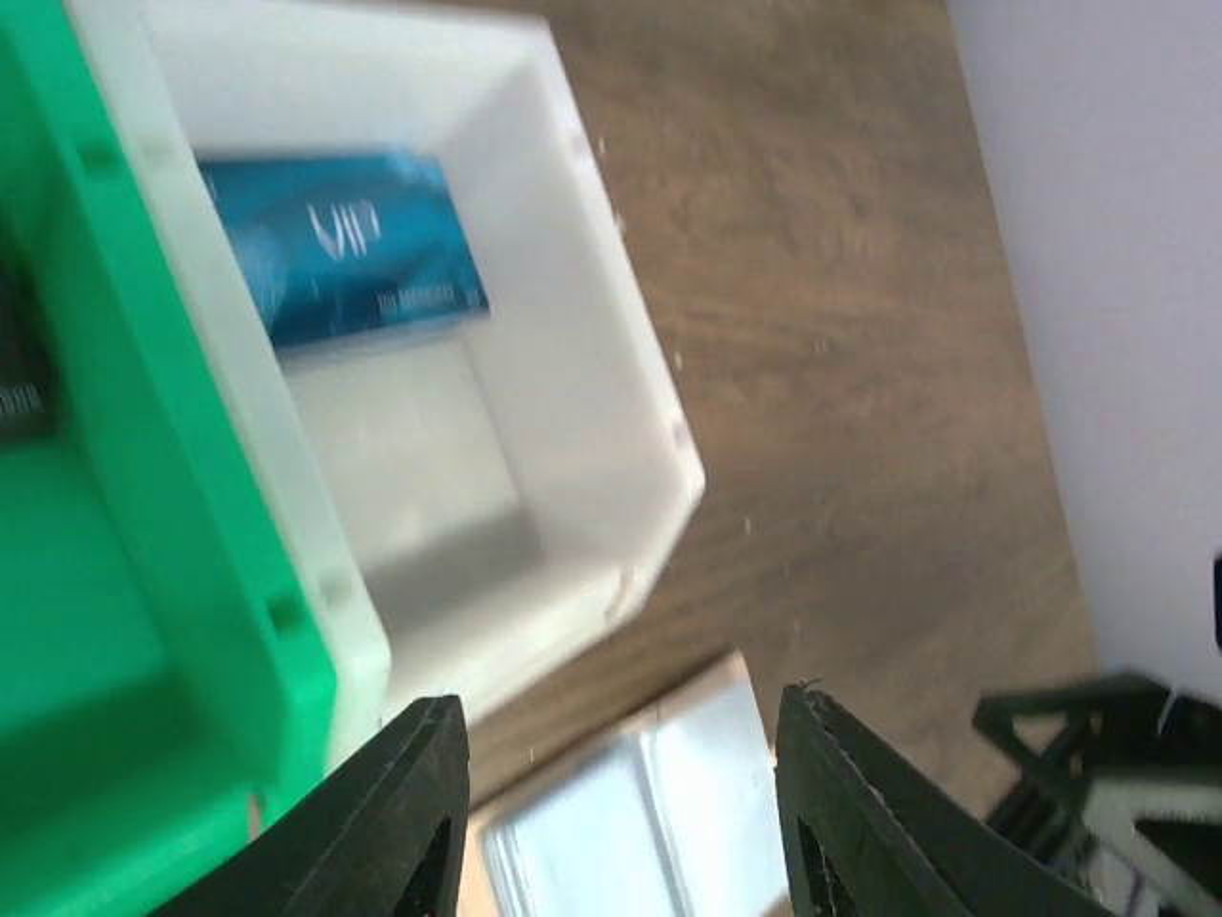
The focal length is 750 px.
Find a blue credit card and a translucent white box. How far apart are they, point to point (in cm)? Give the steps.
Blue credit card: at (350, 243), depth ≈ 21.6 cm
Translucent white box: at (499, 476), depth ≈ 26.9 cm
Offset across the image ≈ 7.7 cm
Depth offset = 26.9 − 21.6 = 5.3 cm
Distance = √(offset across the image² + depth offset²) = √(7.7² + 5.3²) = 9.3 cm
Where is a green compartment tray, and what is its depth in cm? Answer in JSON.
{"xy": [167, 677], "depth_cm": 18.8}
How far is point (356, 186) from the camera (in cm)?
21.8
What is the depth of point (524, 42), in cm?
20.5
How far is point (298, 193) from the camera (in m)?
0.207
